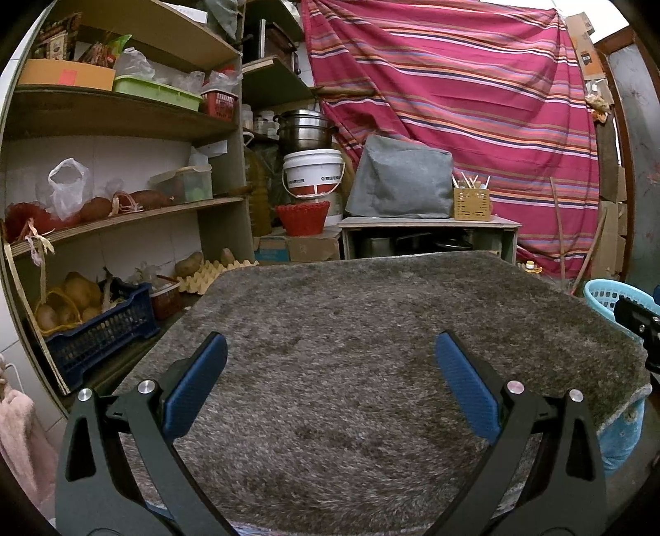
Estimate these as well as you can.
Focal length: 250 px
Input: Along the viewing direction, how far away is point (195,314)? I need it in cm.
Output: approximately 41.7 centimeters
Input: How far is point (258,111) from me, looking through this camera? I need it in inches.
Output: approximately 50.8 inches
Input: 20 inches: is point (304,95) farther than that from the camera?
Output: yes
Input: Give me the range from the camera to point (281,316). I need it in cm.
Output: approximately 40.8 centimeters
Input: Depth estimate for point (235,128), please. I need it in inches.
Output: approximately 33.9 inches
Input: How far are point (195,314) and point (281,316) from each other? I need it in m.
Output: approximately 0.168 meters
